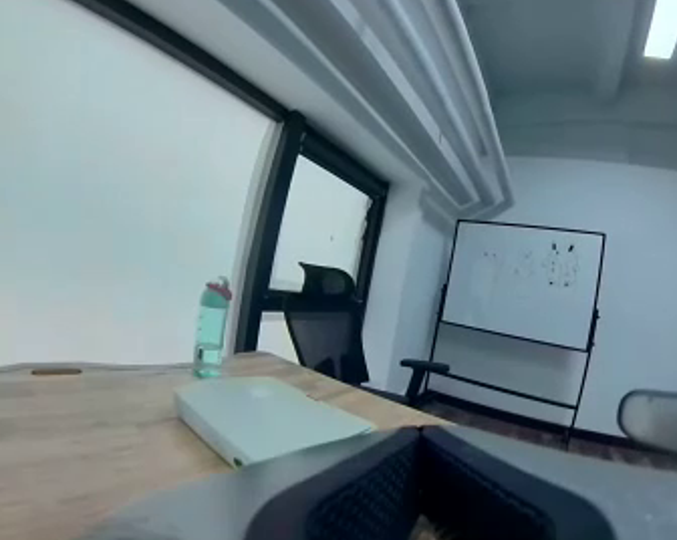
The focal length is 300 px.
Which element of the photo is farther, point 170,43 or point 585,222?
point 585,222

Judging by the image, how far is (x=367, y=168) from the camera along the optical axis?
184.2 centimetres

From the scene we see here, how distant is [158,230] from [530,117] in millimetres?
3139

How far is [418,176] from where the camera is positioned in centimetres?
181.5

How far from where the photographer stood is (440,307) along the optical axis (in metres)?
2.31

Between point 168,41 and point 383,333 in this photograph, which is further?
point 383,333

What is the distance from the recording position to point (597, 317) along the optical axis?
63.92 inches

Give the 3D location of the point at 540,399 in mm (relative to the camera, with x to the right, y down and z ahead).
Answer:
(1432, 974, 1781)

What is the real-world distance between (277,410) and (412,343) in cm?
174.3

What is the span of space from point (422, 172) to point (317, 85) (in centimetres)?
99.6

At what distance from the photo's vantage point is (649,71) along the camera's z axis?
1501 mm

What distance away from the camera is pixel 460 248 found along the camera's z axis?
226.3cm

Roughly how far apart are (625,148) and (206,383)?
130.44 inches

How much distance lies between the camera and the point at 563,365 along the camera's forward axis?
194.5 cm

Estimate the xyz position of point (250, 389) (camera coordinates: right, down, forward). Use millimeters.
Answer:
(-192, 251, 628)

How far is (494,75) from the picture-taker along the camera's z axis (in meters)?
2.39

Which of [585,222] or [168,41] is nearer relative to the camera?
[168,41]

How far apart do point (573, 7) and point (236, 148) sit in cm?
243.1

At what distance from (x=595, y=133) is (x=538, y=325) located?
1.92 meters

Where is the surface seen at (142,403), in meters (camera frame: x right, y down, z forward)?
(-0.415, 0.269, 0.572)

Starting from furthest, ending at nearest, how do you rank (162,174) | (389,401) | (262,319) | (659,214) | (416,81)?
(659,214)
(262,319)
(416,81)
(162,174)
(389,401)

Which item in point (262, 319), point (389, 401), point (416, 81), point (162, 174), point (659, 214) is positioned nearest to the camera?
point (389, 401)

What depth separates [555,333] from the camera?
177.8 centimetres
